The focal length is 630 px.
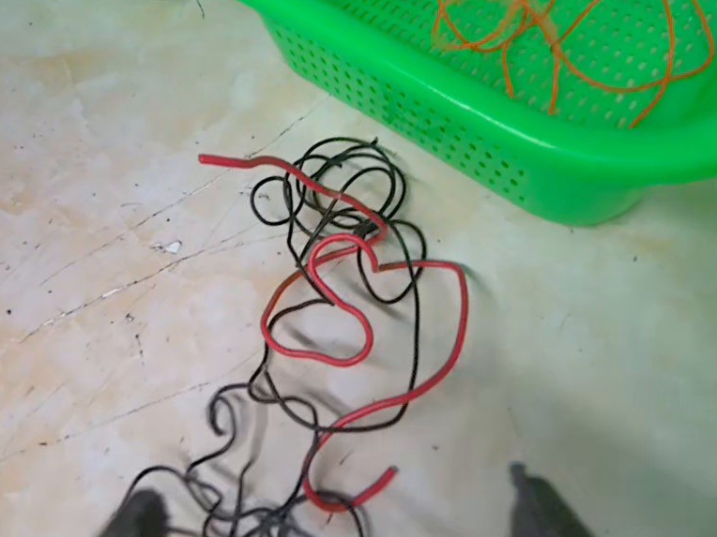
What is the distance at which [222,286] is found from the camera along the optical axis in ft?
0.932

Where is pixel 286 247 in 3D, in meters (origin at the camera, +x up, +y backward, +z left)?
(0.010, -0.289, 0.033)

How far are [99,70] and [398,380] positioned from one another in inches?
9.52

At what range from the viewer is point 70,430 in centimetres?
26.3

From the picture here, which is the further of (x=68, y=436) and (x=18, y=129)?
(x=18, y=129)

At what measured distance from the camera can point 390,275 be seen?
280 mm

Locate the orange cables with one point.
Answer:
[548, 0]

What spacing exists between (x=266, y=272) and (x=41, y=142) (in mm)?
154

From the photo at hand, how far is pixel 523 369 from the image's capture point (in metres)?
0.257

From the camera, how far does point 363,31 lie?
0.693ft

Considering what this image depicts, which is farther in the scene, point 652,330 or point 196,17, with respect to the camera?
point 196,17

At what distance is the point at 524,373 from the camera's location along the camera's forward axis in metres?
0.256

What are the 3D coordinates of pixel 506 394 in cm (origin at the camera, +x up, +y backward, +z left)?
(-4.3, -25.3, -5.6)

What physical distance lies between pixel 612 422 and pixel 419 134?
0.132 meters

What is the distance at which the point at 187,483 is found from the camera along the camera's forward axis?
0.249 metres

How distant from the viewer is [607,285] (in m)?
0.268

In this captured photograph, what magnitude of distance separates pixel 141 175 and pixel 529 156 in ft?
0.677

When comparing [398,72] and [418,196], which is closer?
[398,72]
